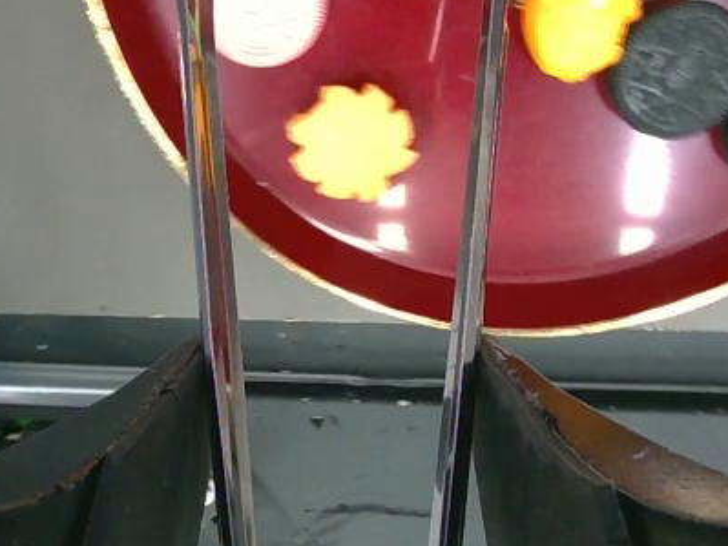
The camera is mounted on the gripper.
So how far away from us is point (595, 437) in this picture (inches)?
3.6in.

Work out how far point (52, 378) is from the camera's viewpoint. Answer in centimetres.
33.2cm.

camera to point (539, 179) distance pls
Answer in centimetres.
27.3cm.

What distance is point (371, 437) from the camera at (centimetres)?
32.9cm.

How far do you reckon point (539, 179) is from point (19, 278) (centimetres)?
22.2cm.

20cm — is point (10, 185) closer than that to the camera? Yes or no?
No.

